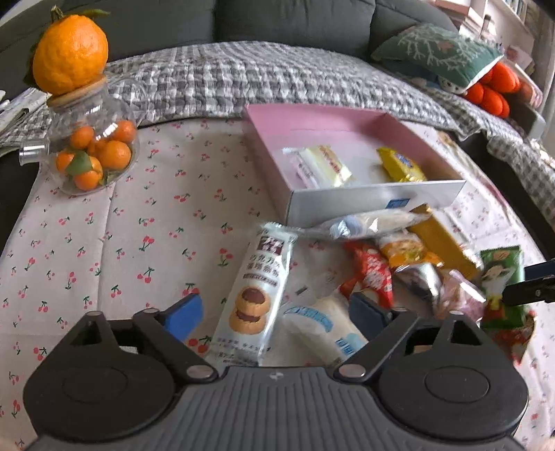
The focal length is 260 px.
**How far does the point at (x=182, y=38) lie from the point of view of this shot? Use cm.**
About 59.7 cm

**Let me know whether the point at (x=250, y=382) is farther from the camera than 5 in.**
No

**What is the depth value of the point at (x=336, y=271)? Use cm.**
About 21.3 cm

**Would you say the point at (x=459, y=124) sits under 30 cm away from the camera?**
No

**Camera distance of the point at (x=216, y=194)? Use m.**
About 0.265 m

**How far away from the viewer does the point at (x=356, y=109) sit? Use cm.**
About 36.5 cm

